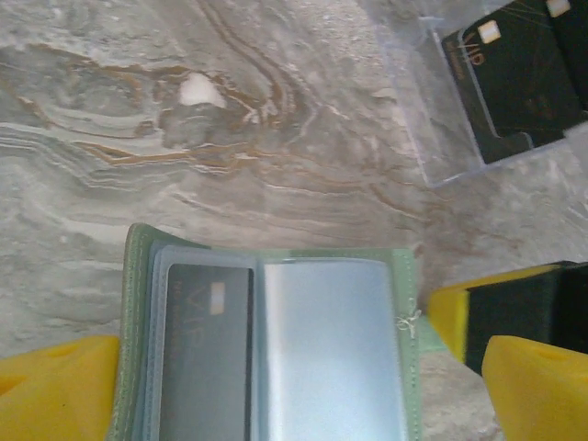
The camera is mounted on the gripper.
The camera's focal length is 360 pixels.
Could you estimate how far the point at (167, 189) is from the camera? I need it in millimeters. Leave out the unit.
158

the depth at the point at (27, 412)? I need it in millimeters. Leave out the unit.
63

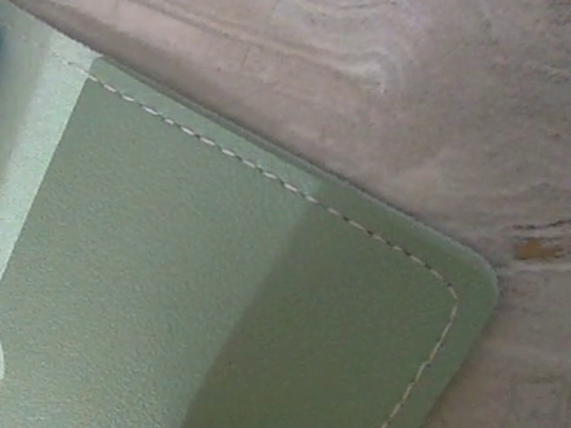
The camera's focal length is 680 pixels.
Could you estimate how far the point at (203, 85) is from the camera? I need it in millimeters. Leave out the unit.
89

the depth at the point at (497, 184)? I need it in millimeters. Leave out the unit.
81

